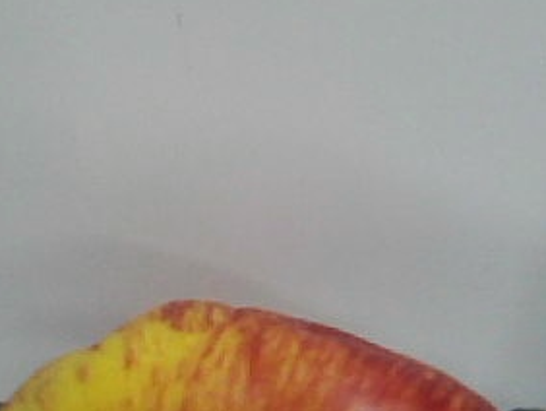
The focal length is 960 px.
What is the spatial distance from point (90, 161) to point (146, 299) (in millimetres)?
25

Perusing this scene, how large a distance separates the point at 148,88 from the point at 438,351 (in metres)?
0.066

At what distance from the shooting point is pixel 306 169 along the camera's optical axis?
0.495 feet

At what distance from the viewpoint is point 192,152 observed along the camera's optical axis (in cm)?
14.9

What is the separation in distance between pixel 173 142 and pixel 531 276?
63 millimetres

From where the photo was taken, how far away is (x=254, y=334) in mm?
103

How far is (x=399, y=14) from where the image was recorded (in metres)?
0.144

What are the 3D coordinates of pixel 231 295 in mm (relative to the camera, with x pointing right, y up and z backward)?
(-7, -15, -156)

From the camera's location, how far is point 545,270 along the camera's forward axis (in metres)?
0.159

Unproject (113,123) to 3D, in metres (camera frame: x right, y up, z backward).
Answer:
(-0.024, 0.013, -0.147)

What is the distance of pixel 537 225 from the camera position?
6.13 inches

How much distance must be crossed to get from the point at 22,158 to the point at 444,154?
6.5 centimetres

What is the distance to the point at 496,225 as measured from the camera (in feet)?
0.511

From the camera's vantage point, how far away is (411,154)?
0.151 meters

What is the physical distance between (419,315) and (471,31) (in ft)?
0.154

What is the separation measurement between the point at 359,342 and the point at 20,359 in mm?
74

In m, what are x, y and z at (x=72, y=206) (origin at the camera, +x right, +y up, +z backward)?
(-0.031, 0.000, -0.150)

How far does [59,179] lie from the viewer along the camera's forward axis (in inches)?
5.86
